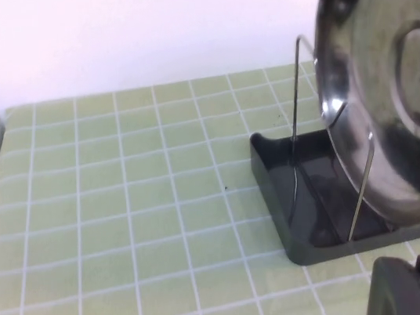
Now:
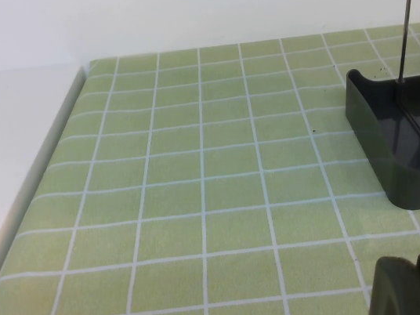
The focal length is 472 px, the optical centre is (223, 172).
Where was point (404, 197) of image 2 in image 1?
[299, 255]
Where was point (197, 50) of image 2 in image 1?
[113, 94]
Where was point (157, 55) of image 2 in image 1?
[74, 101]
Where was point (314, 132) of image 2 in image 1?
[226, 188]
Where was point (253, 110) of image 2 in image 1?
[171, 165]
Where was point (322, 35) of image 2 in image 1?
[227, 76]
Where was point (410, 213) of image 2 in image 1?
[304, 269]
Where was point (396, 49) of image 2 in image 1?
[291, 93]
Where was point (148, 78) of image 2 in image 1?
[68, 130]
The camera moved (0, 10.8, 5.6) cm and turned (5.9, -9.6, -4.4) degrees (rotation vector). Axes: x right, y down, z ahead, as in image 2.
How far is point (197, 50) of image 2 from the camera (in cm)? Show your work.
Same point in image 1: (113, 94)
Lens distortion: small
Corrected for the turn = (113, 94) rotated by (-5.9, 9.6, 4.4) degrees = (199, 140)
Shift in y = 140 - 50 = 90 px
Pixels from centre = 140 - 172 = -32 px
Depth = (focal length * move down - pixels from centre * move ahead) / shift = (472 * 10.8 - (-32) * 5.6) / 90 = (5097.6 - (-179.2)) / 90 = 5276.8 / 90 = 58.6 cm
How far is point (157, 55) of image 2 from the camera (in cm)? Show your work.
Same point in image 1: (74, 101)
Lens distortion: small
Corrected for the turn = (74, 101) rotated by (-5.9, 9.6, 4.4) degrees = (162, 144)
Shift in y = 144 - 55 = 89 px
Pixels from centre = 144 - 172 = -28 px
Depth = (focal length * move down - pixels from centre * move ahead) / shift = (472 * 10.8 - (-28) * 5.6) / 89 = (5097.6 - (-156.8)) / 89 = 5254.4 / 89 = 59.0 cm
